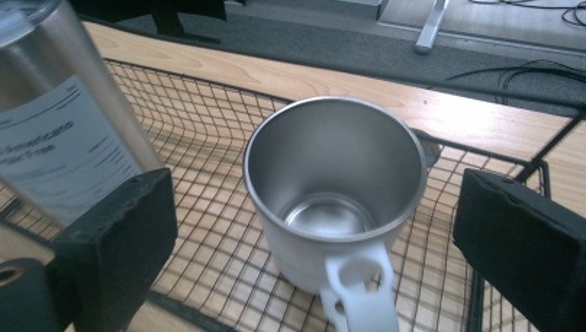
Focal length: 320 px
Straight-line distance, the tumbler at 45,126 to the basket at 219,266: 5 inches.
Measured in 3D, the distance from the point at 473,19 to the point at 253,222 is 70 inches.
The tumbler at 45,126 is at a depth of 6 inches.
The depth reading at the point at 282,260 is 7 inches.
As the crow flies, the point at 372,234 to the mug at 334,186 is 4 inches.
